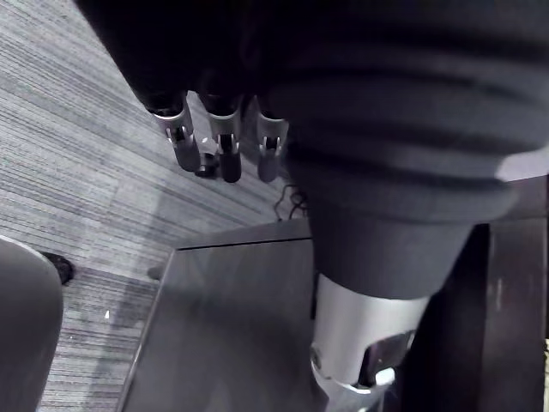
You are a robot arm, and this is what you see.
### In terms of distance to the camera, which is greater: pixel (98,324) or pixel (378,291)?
Pixel (98,324).

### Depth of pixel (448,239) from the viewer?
6.5 cm.

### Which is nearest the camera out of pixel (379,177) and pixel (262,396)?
Pixel (379,177).

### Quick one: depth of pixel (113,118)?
57.0 cm.

